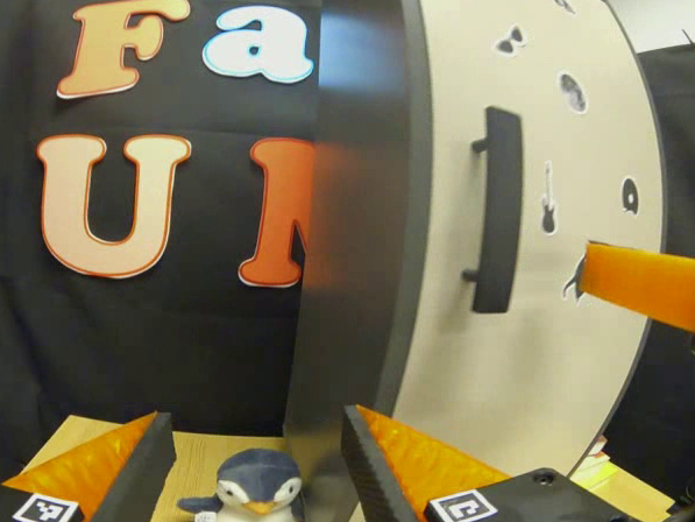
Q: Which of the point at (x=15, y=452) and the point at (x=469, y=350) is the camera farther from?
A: point at (x=15, y=452)
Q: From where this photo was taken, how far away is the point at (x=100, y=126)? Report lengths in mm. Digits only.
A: 577
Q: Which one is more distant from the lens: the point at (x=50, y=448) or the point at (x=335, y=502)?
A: point at (x=50, y=448)
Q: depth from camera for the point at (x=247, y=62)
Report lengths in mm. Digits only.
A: 673
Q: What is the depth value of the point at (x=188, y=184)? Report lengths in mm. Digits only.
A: 638
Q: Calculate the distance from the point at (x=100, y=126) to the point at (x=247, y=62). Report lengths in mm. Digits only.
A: 344
